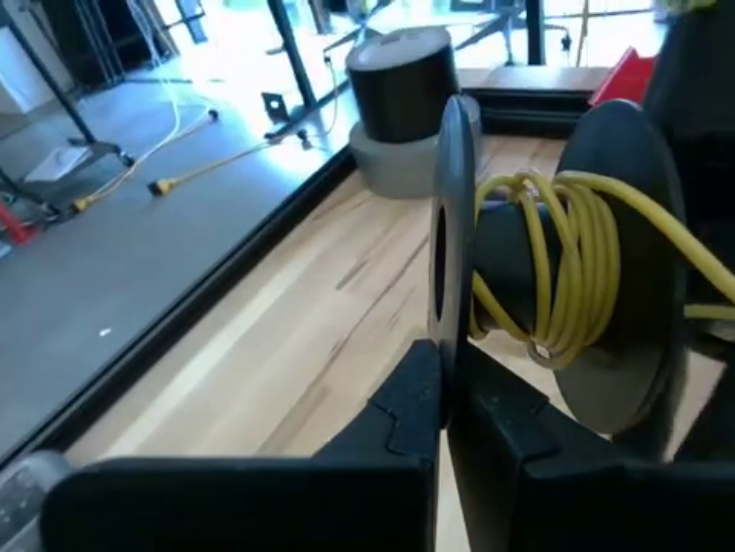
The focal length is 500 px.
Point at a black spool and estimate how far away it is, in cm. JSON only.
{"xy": [401, 63], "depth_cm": 42.6}
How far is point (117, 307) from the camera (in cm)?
181.5
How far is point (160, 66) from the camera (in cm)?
375.3
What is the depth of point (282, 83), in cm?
307.3
